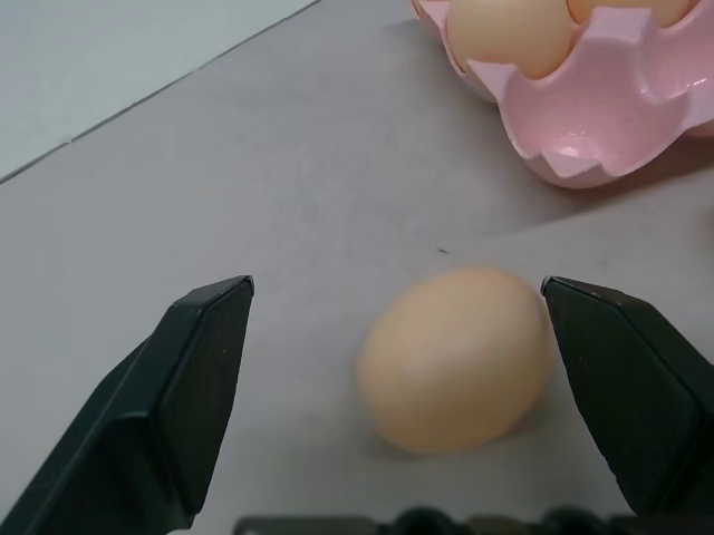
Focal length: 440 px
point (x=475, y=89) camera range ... 15.0 centimeters
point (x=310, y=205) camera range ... 15.5 centimeters
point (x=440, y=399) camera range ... 8.7 centimeters
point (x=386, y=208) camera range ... 14.8 centimeters
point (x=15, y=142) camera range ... 20.5 centimeters
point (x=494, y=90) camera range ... 13.3 centimeters
